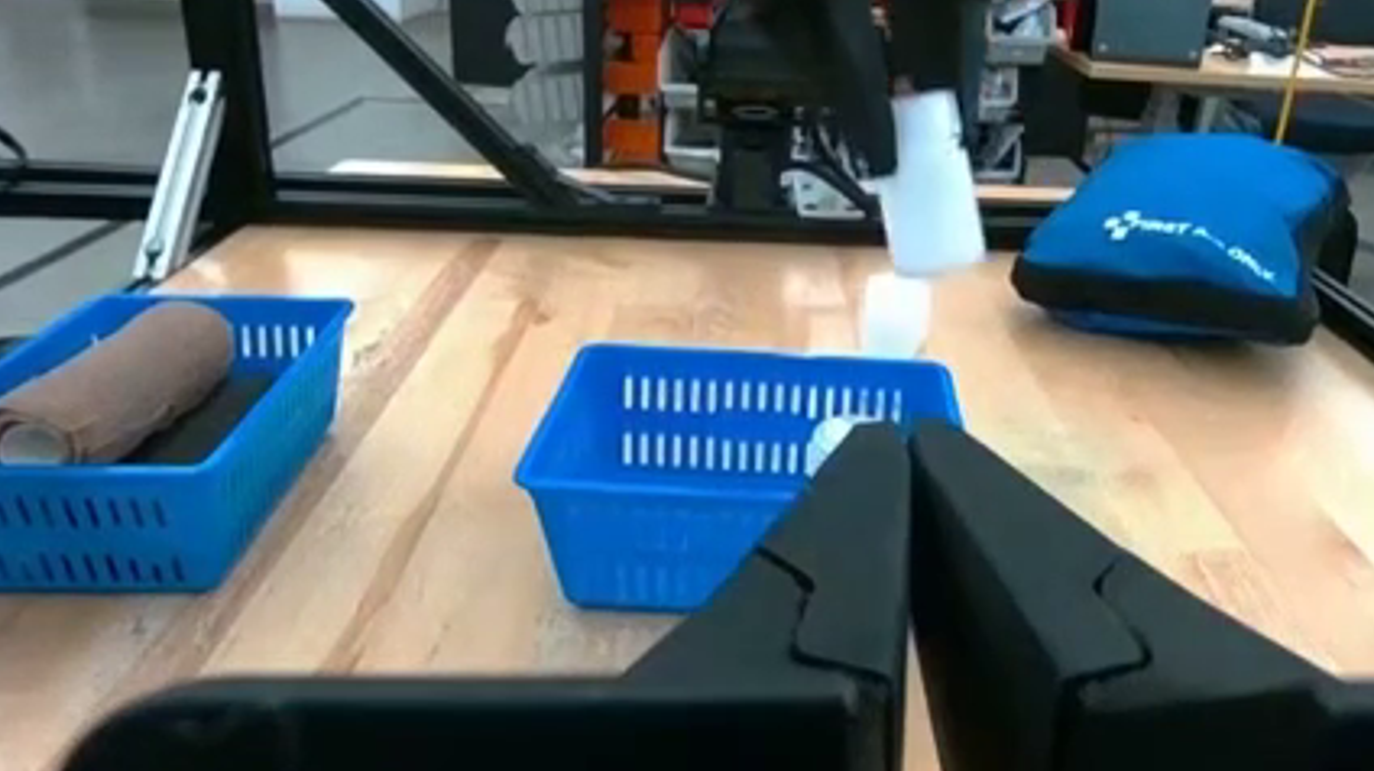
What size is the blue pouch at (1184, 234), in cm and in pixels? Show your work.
Physical size ≈ 16.6 cm
Edge pixels: (1040, 226), (1322, 242)
Size in pixels = √((1322 − 1040)² + (242 − 226)²) = 282 px
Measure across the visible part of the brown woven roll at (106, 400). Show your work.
Physical size ≈ 3.7 cm
Edge pixels: (80, 357), (134, 446)
Size in pixels = √((134 − 80)² + (446 − 357)²) = 104 px
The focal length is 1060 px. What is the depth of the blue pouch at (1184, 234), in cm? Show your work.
Depth = focal length × physical size / size in pixels = 1060 × 16.6 / 282 = 62.4 cm
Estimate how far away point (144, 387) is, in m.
0.37
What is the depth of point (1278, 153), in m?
0.69
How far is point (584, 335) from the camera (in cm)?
58.9
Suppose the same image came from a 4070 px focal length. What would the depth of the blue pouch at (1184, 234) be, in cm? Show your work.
Depth = focal length × physical size / size in pixels = 4070 × 16.6 / 282 = 239.6 cm
